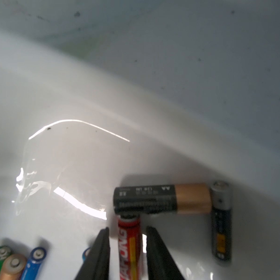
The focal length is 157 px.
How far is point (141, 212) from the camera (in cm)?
8.5
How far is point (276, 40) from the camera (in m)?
0.07
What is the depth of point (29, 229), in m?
0.11
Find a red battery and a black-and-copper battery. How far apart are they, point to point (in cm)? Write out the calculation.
Red battery: at (129, 245), depth ≈ 8.5 cm
Black-and-copper battery: at (162, 199), depth ≈ 8.2 cm
Difference across the image ≈ 3.0 cm
Depth difference = 8.5 − 8.2 = 0.3 cm
Total distance = √(difference across the image² + depth difference²) = √(3.0² + 0.3²) = 3.0 cm
